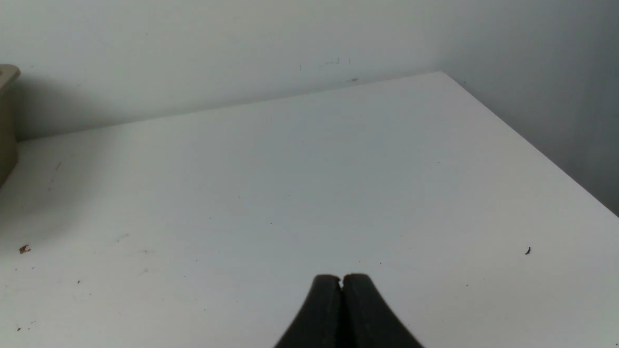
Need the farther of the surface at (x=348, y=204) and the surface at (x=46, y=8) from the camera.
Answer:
The surface at (x=46, y=8)
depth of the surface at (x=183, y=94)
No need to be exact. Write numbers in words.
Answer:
Twenty-two inches
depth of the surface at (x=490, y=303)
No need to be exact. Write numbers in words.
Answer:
Twelve inches
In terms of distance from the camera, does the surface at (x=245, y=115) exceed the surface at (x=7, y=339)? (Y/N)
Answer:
Y
